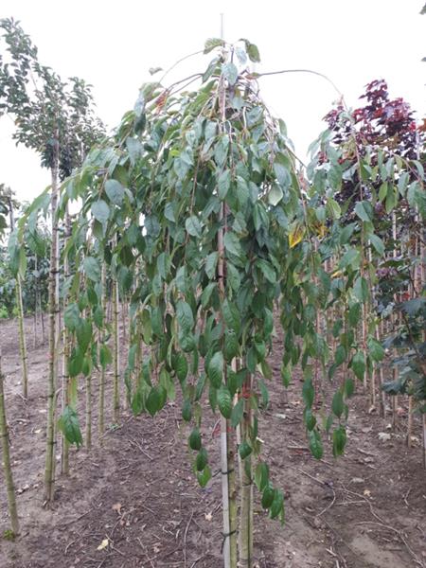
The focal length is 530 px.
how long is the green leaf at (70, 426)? 0.13 meters
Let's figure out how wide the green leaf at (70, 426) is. 0.06 meters
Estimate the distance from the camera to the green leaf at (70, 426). 1.65 meters
